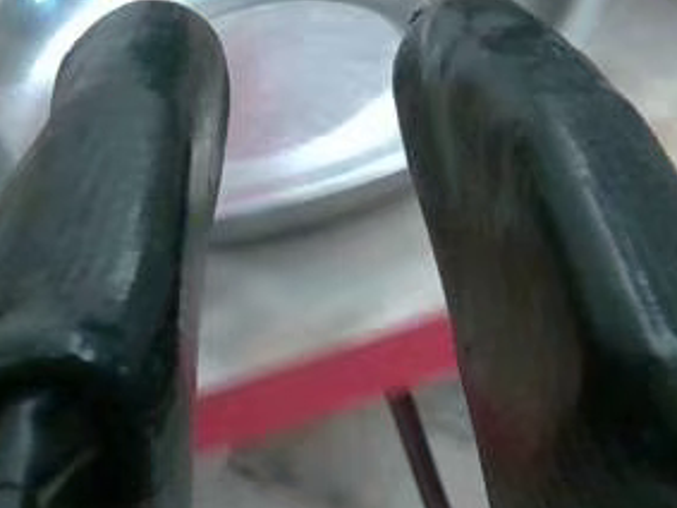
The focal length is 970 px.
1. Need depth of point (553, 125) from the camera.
2.8 inches.
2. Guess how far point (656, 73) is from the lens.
9.0 inches.
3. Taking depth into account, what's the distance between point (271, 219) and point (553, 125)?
5.1 inches.
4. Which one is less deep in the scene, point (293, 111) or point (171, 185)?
Point (171, 185).
